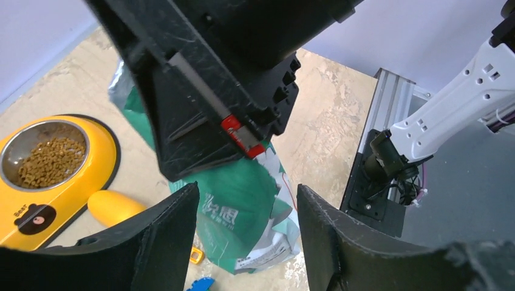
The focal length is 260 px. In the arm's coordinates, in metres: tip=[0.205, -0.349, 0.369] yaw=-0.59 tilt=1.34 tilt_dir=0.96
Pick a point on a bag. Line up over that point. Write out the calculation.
Bag: at (247, 220)
Where the gripper would land: (247, 190)
Offset right in the image ≈ 0.001 m
Offset up in the image ≈ -0.014 m
Image right, in the arm's axes = (cos(yaw), sin(yaw)) = (cos(-0.59), sin(-0.59)) = (0.831, -0.556)
Image up, in the arm's axes = (-sin(yaw), cos(yaw)) = (0.556, 0.831)
Move = offset right × image right + offset up × image up = 0.001 × (0.831, -0.556) + (-0.014) × (0.556, 0.831) = (-0.007, -0.012) m
Target = tip + move = (0.205, -0.349) + (-0.007, -0.012) = (0.198, -0.361) m
Distance to move = √((-0.007)² + (-0.012)²) = 0.014 m
Lined up before moving (within 0.02 m)? 0.014 < 0.02, so yes
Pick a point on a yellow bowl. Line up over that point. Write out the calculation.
Yellow bowl: at (38, 210)
Where the gripper would land: (247, 190)
Offset right in the image ≈ -0.325 m
Offset up in the image ≈ 0.061 m (as if seen from straight overhead; perspective puts the point's pixel below the landing spot)
Image right, in the arm's axes = (cos(yaw), sin(yaw)) = (cos(-0.59), sin(-0.59)) = (0.831, -0.556)
Image up, in the arm's axes = (-sin(yaw), cos(yaw)) = (0.556, 0.831)
Move = offset right × image right + offset up × image up = -0.325 × (0.831, -0.556) + 0.061 × (0.556, 0.831) = (-0.236, 0.231) m
Target = tip + move = (0.205, -0.349) + (-0.236, 0.231) = (-0.031, -0.118) m
Distance to move = √((-0.236)² + 0.231²) = 0.330 m
Lined up before moving (within 0.02 m)? 0.330 ≥ 0.02, so no
